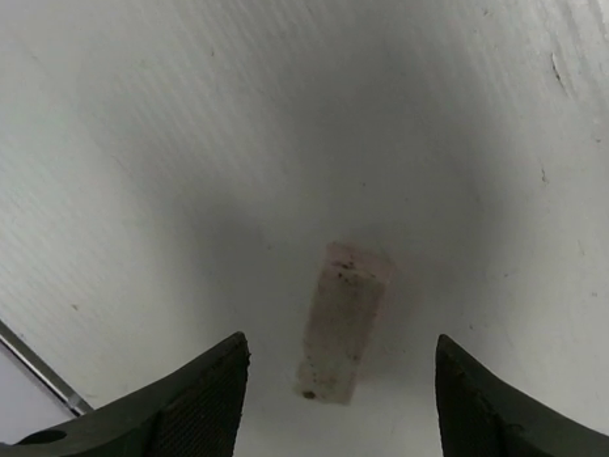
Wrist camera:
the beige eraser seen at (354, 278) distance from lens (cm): 14.2
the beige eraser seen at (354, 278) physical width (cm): 1.8
